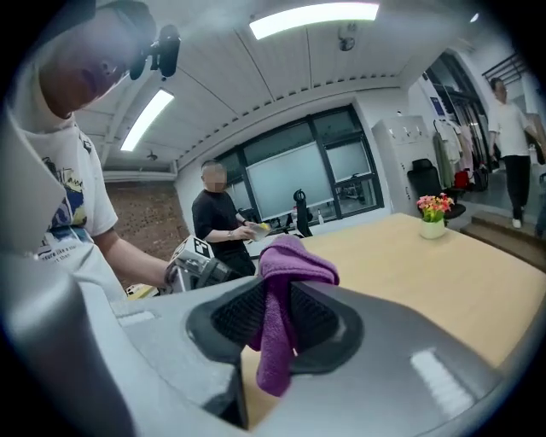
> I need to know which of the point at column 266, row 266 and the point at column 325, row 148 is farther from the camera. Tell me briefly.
The point at column 325, row 148 is further.
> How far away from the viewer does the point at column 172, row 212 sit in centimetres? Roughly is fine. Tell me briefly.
Depth: 264 centimetres.
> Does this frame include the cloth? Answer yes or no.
yes
